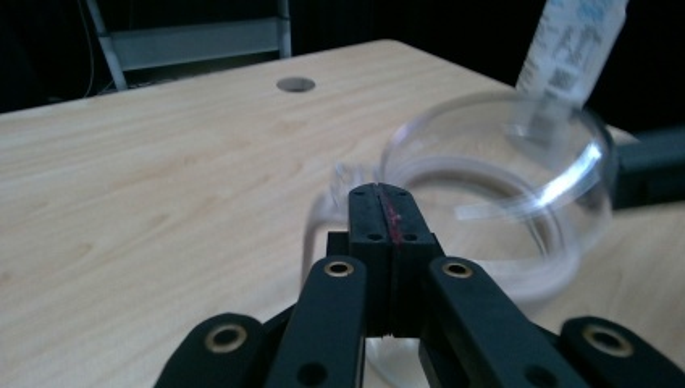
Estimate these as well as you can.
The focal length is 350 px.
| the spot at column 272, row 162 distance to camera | 12.4 inches |
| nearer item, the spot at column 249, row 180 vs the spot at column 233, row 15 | the spot at column 249, row 180 |
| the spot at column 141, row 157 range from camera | 12.2 inches |
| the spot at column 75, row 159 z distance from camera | 11.9 inches |
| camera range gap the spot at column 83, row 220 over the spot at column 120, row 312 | 2.0 inches |
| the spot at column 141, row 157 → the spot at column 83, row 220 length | 3.2 inches |
